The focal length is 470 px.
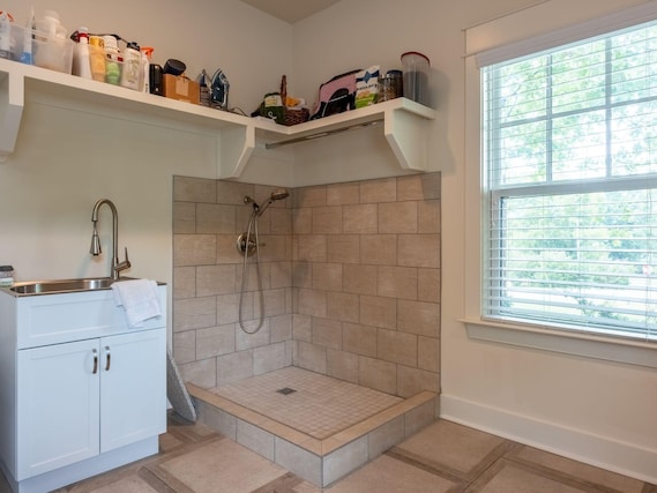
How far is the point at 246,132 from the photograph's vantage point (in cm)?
293

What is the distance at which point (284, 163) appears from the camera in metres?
3.59

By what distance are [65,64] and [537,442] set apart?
297 cm

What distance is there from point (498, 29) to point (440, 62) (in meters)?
0.37

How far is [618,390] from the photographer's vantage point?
2185 mm

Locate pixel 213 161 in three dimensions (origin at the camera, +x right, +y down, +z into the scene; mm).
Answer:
(-767, -568, 3130)

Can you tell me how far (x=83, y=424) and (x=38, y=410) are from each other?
205 mm

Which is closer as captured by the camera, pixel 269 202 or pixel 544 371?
pixel 544 371

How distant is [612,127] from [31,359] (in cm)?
276

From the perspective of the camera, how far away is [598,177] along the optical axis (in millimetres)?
2221

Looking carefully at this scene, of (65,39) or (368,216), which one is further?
(368,216)

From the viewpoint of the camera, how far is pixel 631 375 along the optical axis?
2146mm

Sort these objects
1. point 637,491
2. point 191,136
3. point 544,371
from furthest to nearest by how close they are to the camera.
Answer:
point 191,136 → point 544,371 → point 637,491

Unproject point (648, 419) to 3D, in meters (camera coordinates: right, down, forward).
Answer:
(1.44, 0.78, 2.11)

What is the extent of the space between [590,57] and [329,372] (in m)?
2.47

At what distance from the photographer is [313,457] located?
6.81 feet

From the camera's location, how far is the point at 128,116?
273cm

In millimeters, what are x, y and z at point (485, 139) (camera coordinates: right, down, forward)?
(867, -593, 2590)

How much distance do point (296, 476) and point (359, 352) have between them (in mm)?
1146

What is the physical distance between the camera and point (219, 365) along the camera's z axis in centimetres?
316

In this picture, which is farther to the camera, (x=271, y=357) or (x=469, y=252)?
(x=271, y=357)

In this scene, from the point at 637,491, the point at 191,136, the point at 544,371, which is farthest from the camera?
the point at 191,136

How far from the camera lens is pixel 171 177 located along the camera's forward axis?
2922mm
